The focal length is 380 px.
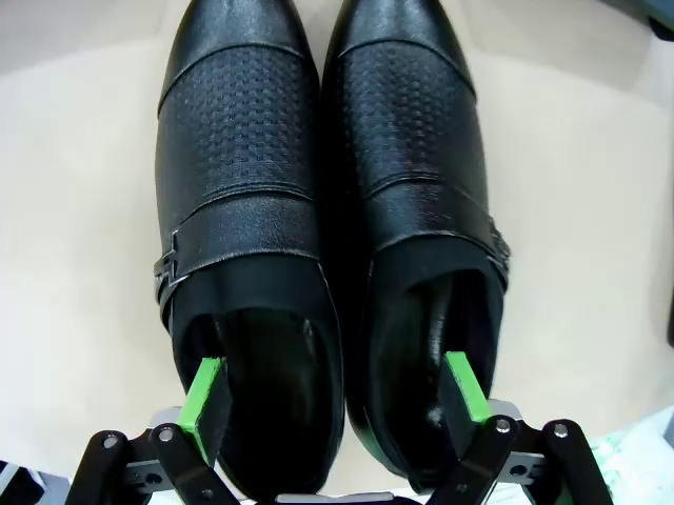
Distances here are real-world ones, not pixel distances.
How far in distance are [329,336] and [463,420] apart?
0.052 m

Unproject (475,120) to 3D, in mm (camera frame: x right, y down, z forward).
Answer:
(68, -68, 171)

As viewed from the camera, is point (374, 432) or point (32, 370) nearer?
point (374, 432)

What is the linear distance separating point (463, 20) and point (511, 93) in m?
0.056

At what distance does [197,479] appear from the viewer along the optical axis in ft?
0.245

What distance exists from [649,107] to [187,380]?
384mm

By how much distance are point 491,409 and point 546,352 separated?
0.198 m

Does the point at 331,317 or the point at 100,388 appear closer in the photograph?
the point at 331,317

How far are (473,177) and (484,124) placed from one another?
3.34 inches

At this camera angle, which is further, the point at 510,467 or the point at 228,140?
the point at 228,140

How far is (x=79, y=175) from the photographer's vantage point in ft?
0.619

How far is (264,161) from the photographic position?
0.446ft

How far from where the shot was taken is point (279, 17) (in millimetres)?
154

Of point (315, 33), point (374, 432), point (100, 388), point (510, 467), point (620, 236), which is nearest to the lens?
point (510, 467)

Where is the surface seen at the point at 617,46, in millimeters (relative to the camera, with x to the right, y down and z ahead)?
(230, -174, 216)

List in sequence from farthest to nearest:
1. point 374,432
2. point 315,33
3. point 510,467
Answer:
1. point 315,33
2. point 374,432
3. point 510,467

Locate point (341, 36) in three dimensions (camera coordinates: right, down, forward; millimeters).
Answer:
(3, -110, 167)

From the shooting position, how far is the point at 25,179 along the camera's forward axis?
182 mm

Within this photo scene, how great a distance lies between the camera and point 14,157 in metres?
0.177

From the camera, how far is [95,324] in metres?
0.208

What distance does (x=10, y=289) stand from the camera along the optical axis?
0.194 meters

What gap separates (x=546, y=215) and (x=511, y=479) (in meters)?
0.198

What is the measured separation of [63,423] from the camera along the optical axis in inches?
8.62
